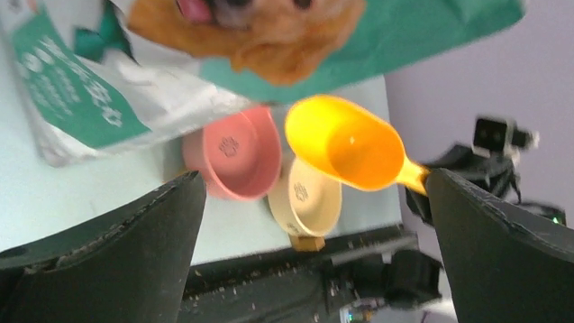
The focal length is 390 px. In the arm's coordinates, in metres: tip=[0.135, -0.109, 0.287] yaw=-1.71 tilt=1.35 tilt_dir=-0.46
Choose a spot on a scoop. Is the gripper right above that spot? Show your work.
Scoop: at (344, 142)
Where the gripper would land: (30, 221)
Offset right in the image ≈ 0.148 m
Offset up in the image ≈ 0.064 m
Image right, in the arm's axes = (cos(yaw), sin(yaw)) = (cos(-1.71), sin(-1.71)) = (-0.139, -0.990)
Image up, in the arm's axes = (-sin(yaw), cos(yaw)) = (0.990, -0.139)
Move = offset right × image right + offset up × image up = 0.148 × (-0.139, -0.990) + 0.064 × (0.990, -0.139) = (0.043, -0.155) m
Goal = tip + move = (0.135, -0.109) + (0.043, -0.155) = (0.178, -0.264) m
Distance to move = √(0.043² + (-0.155)²) = 0.161 m
Lined up (within 0.02 m)? 0.161 ≥ 0.02, so no
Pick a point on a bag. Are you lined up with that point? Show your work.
Bag: at (122, 94)
Where the gripper would land: (30, 221)
Offset right in the image ≈ -0.005 m, after correcting for the viewing angle (in raw pixels, the point is right of the landing spot)
Offset up in the image ≈ 0.076 m
Image right, in the arm's axes = (cos(yaw), sin(yaw)) = (cos(-1.71), sin(-1.71)) = (-0.139, -0.990)
Image up, in the arm's axes = (-sin(yaw), cos(yaw)) = (0.990, -0.139)
Move = offset right × image right + offset up × image up = -0.005 × (-0.139, -0.990) + 0.076 × (0.990, -0.139) = (0.076, -0.006) m
Goal = tip + move = (0.135, -0.109) + (0.076, -0.006) = (0.211, -0.115) m
Distance to move = √(0.076² + (-0.006)²) = 0.076 m
Lined up (within 0.02 m)? 0.076 ≥ 0.02, so no
